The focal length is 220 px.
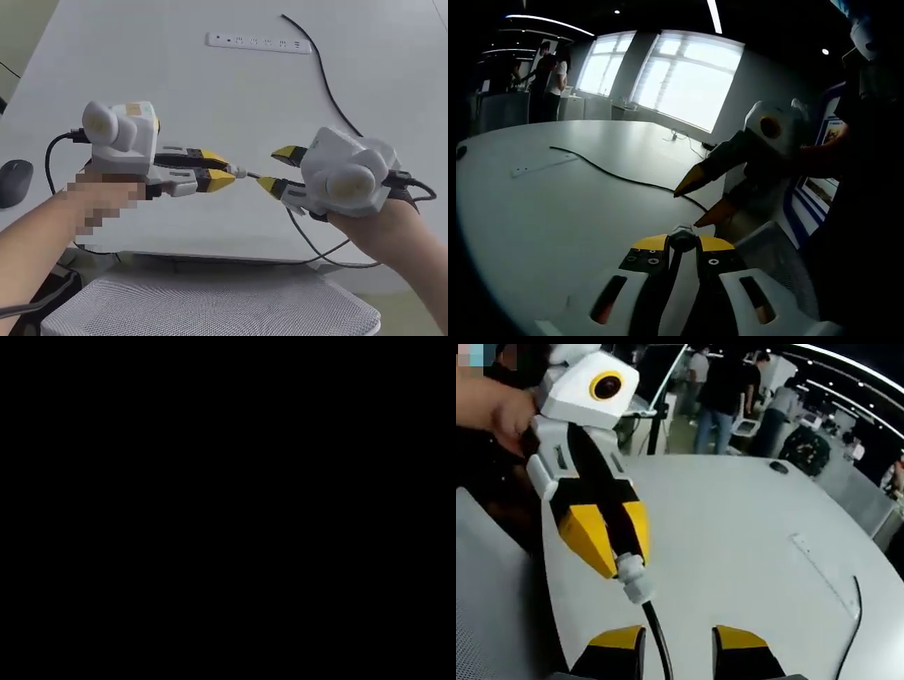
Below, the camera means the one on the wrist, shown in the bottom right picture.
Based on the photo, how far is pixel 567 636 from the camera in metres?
0.23

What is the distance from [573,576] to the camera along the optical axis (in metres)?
0.30

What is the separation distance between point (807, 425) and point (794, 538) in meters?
3.55

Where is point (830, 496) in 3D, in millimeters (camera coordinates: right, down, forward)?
(816, -99, 954)

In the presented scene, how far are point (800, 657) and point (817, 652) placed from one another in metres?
0.05

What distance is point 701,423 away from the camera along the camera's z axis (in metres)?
2.52

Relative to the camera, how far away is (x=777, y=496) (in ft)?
2.36

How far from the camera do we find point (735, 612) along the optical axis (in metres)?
0.33

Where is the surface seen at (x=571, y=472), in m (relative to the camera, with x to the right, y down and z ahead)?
(-0.070, -0.027, 0.127)

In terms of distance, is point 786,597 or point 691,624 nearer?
point 691,624

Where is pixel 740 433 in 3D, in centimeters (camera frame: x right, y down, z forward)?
(80.3, -103.5, 259.3)

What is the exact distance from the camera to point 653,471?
613mm

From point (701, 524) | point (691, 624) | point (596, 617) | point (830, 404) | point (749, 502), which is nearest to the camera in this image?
point (596, 617)

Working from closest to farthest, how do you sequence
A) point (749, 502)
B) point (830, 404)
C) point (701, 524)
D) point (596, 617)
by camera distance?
point (596, 617) < point (701, 524) < point (749, 502) < point (830, 404)

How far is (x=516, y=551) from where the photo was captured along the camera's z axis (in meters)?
0.31

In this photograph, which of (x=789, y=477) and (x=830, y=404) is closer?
(x=789, y=477)

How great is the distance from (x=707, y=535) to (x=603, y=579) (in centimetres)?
24.0

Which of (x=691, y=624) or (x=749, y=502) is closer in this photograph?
(x=691, y=624)

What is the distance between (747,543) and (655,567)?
0.23 meters

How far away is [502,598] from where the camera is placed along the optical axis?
0.22 metres

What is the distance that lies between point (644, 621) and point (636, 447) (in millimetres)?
2025

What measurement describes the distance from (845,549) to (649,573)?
0.68 meters

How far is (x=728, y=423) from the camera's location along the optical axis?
2358 millimetres
